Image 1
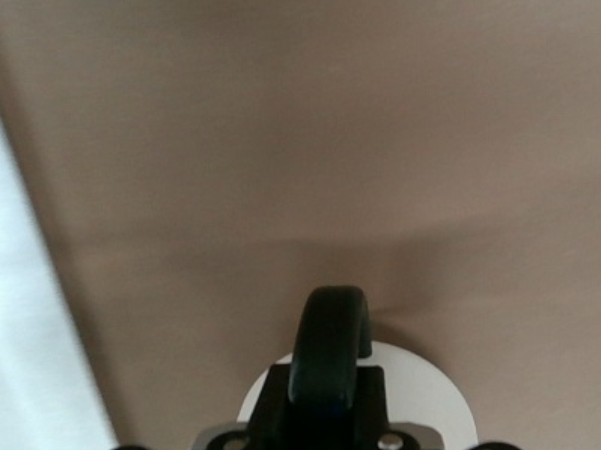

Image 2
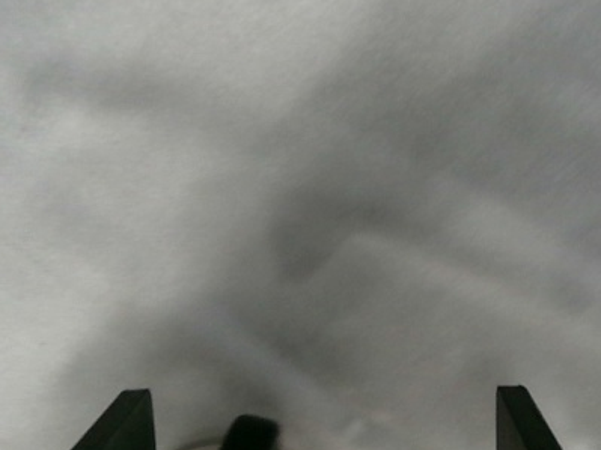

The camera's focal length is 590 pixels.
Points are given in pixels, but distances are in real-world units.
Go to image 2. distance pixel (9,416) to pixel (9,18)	0.16 meters
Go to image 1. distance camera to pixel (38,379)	0.25 meters
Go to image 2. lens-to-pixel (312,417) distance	0.22 meters
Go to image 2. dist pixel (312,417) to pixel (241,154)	0.10 meters
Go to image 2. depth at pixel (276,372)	0.22 meters
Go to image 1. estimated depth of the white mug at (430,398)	0.20 meters
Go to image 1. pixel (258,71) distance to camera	0.18 meters
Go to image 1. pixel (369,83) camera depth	0.17 meters
